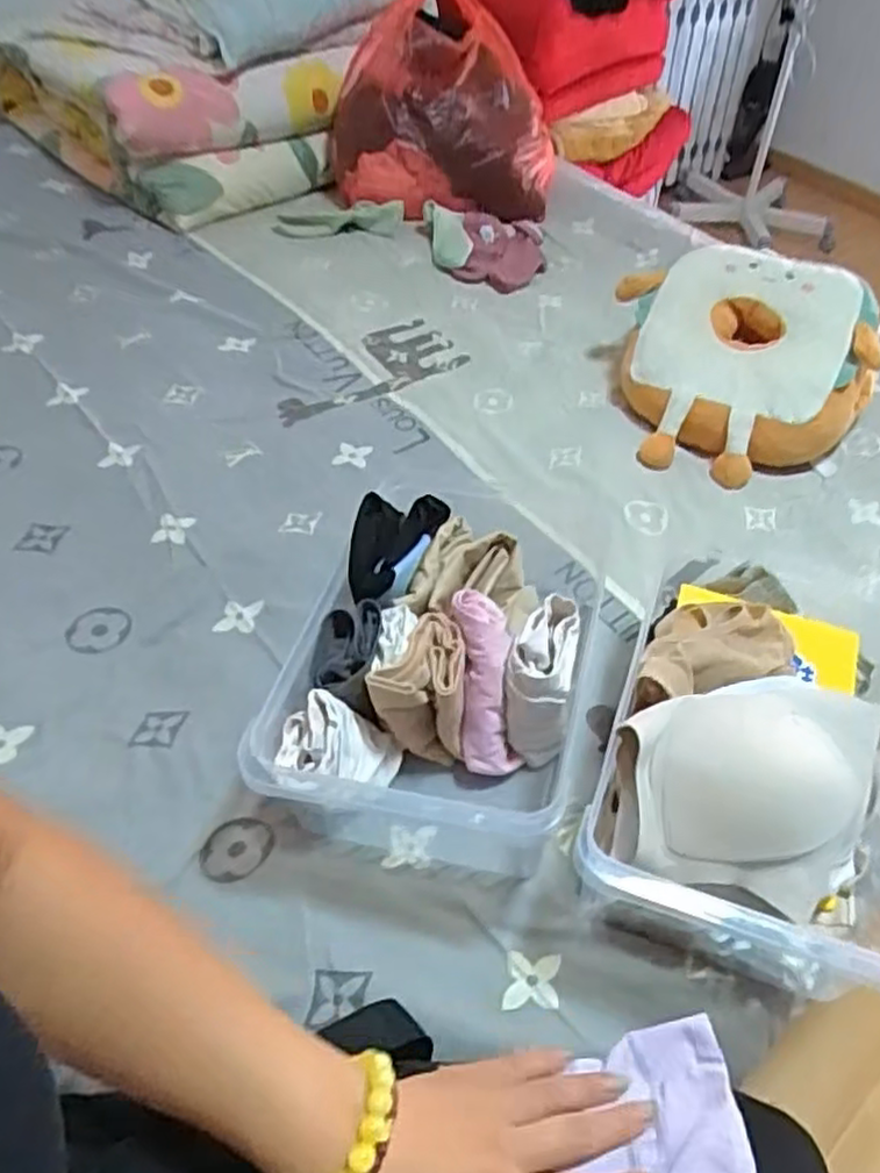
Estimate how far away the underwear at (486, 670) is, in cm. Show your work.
Edge pixels: (479, 591), (493, 776)
Real size ≈ 15.2 cm
Size in pixels = sqrt((493 - 479)^2 + (776 - 591)^2) = 186 px
Focal length ≈ 800 px
Distance from the camera = focal length * real size / size in pixels = 800 * 15.2 / 186 = 65.4 cm
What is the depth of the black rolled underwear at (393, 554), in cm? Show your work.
Edge pixels: (425, 495), (360, 603)
Real size ≈ 10.9 cm
Size in pixels = sqrt((425 - 360)^2 + (603 - 495)^2) = 126 px
Distance from the camera = focal length * real size / size in pixels = 800 * 10.9 / 126 = 69.2 cm
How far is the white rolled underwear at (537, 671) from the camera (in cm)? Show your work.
Edge pixels: (550, 594), (527, 767)
Real size ≈ 14.7 cm
Size in pixels = sqrt((550 - 527)^2 + (767 - 594)^2) = 175 px
Distance from the camera = focal length * real size / size in pixels = 800 * 14.7 / 175 = 67.2 cm
